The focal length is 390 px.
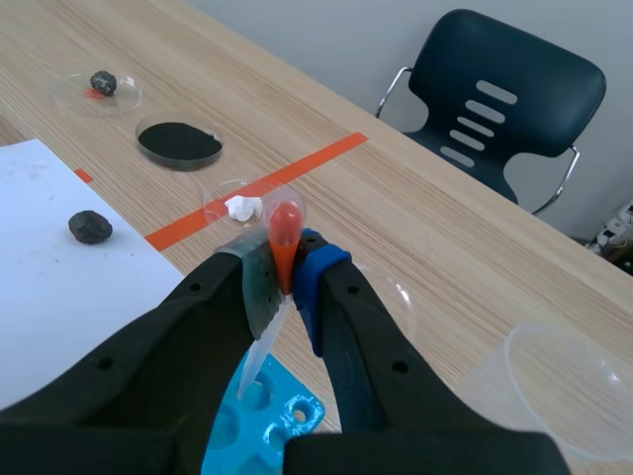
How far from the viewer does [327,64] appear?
1177 mm

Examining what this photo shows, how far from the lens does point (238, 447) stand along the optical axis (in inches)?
6.46

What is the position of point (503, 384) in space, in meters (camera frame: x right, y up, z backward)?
(0.097, -0.079, -0.204)

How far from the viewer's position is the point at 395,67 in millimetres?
1179

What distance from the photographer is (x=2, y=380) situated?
22.0 centimetres

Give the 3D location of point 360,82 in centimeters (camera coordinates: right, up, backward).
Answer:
(11.9, 48.2, -121.7)

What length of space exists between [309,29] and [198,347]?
1.194 metres

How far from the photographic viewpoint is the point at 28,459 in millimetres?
43

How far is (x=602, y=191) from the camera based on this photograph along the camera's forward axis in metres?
1.471

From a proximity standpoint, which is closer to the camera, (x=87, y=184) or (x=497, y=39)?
(x=87, y=184)

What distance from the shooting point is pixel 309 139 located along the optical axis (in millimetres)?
482

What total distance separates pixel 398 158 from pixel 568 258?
0.774 feet

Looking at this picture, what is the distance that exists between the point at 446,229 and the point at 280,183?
0.189 metres

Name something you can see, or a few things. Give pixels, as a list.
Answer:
- dropper (283, 227)

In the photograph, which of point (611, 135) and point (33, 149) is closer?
point (33, 149)

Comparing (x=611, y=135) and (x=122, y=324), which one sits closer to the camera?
(x=122, y=324)

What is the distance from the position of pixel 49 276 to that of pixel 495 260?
1.325ft

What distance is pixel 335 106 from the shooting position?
561 millimetres
